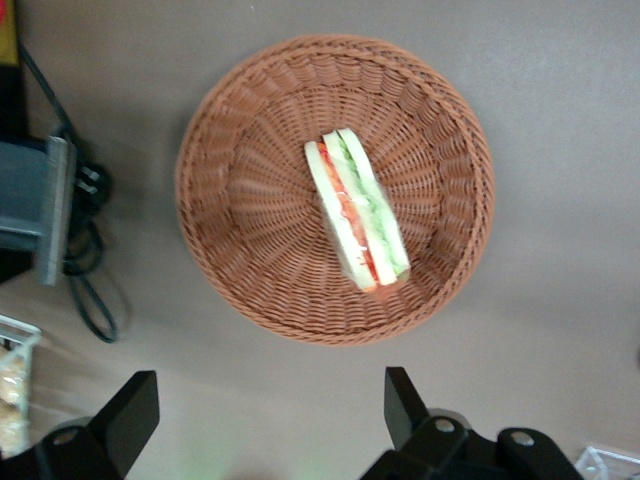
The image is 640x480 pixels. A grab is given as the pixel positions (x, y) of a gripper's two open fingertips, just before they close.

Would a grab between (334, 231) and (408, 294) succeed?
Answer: No

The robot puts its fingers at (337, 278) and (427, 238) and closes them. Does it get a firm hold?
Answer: Yes

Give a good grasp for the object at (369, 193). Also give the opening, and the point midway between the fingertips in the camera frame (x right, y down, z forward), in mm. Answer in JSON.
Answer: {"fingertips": [[329, 259], [416, 217]], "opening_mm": 79, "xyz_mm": [40, -5, 314]}

